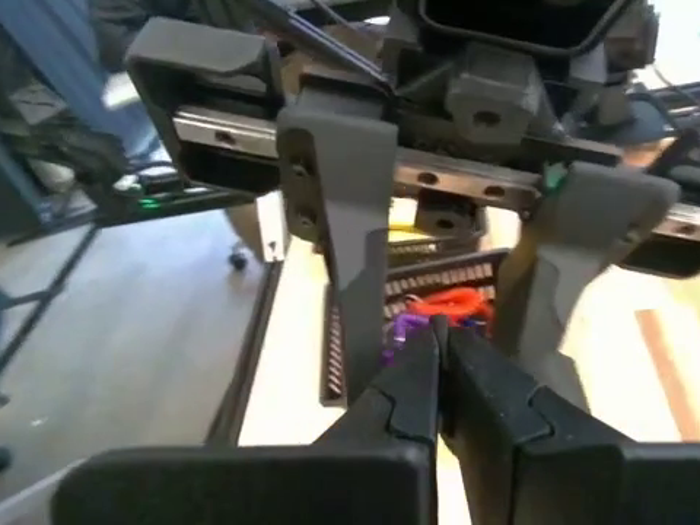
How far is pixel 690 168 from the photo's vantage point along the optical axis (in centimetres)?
12.7

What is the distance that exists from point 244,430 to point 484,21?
35.1cm

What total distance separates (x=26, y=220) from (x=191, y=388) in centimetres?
158.5

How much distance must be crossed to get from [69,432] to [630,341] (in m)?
1.67

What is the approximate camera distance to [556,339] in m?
0.11

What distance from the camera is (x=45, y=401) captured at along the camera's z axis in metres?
1.66

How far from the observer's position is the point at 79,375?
1702 mm

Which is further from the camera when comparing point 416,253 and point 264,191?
point 416,253

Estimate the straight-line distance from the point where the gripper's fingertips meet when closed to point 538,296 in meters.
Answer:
0.03

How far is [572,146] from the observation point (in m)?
0.13

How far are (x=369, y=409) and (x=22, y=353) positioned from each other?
2193 mm

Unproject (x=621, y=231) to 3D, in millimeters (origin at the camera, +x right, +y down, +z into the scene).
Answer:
(71, -8, 117)

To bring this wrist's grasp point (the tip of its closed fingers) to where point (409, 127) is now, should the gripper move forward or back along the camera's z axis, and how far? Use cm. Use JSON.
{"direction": "forward", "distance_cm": 2.8}

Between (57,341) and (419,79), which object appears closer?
(419,79)

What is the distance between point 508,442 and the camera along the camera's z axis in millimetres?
59

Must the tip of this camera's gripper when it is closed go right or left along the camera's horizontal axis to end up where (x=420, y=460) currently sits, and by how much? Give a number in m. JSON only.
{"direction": "left", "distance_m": 0.018}

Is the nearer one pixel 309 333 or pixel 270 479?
pixel 270 479

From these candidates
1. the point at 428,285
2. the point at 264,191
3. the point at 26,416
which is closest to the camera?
the point at 264,191

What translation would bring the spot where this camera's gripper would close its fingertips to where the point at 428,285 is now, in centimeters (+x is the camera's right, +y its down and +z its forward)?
(4.3, 0.0, 28.4)

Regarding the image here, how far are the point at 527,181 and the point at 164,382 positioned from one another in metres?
1.61

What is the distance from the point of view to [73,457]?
4.815 ft

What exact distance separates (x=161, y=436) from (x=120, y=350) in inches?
17.33

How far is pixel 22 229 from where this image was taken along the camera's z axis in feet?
8.28

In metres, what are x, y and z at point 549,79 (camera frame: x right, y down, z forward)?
(0.056, -0.051, 0.126)

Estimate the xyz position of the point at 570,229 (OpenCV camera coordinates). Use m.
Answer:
(0.058, -0.009, 0.119)

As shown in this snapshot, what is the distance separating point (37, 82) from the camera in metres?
0.55

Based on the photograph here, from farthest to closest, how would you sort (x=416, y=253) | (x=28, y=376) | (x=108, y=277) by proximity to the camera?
(x=108, y=277), (x=28, y=376), (x=416, y=253)
